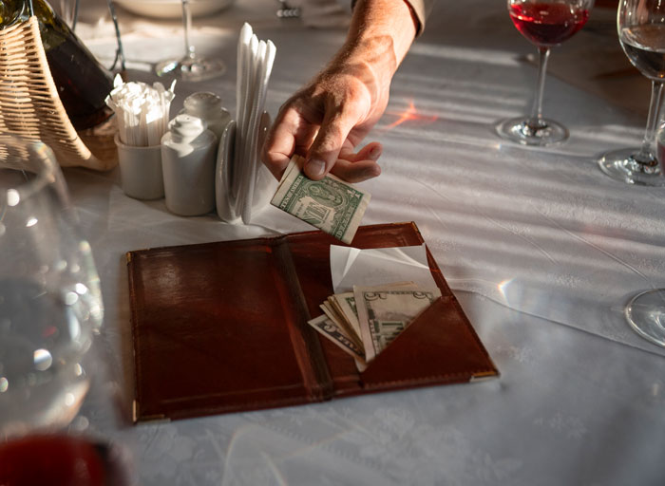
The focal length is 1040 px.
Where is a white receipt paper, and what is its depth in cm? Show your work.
Position in the image: (379, 267)
Edges: (331, 268), (428, 266)
Apparent size = √((428 - 331)² + (268 - 266)²) = 97 px
Real size ≈ 7.2 cm
Distance = focal length × real size / apparent size = 1040 × 7.2 / 97 = 77.2 cm
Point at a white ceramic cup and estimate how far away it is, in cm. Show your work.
Position in the image: (141, 171)
Edges: (117, 134), (153, 198)
Apparent size = √((153 - 117)² + (198 - 134)²) = 73 px
Real size ≈ 6.0 cm
Distance = focal length × real size / apparent size = 1040 × 6.0 / 73 = 85.5 cm
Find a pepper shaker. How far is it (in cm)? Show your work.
Position in the image: (189, 166)
Edges: (187, 115), (190, 215)
Apparent size = √((190 - 187)² + (215 - 115)²) = 100 px
Real size ≈ 7.9 cm
Distance = focal length × real size / apparent size = 1040 × 7.9 / 100 = 82.2 cm
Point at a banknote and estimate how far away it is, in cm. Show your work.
Position in the image: (321, 201)
Edges: (279, 181), (361, 219)
Apparent size = √((361 - 279)² + (219 - 181)²) = 90 px
Real size ≈ 6.7 cm
Distance = focal length × real size / apparent size = 1040 × 6.7 / 90 = 77.4 cm
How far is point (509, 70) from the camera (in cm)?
109.6
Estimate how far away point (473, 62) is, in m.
1.12
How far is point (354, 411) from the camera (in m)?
0.65
